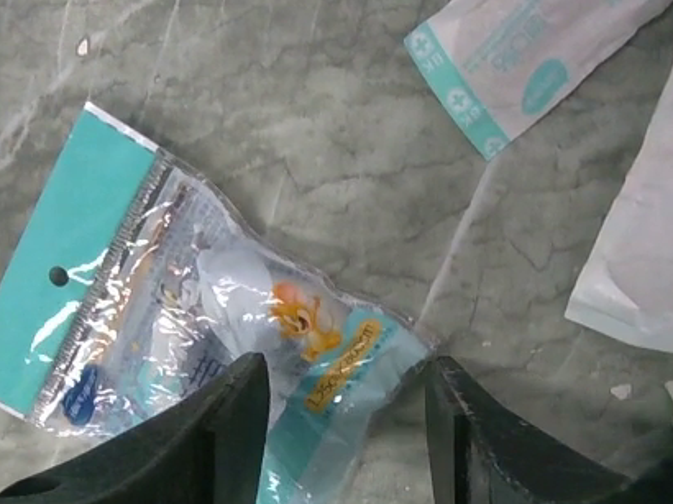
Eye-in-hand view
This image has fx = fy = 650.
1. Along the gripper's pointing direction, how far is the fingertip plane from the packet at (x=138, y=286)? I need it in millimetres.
Around 15 millimetres forward.
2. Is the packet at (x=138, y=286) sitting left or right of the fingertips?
The packet at (x=138, y=286)? left.
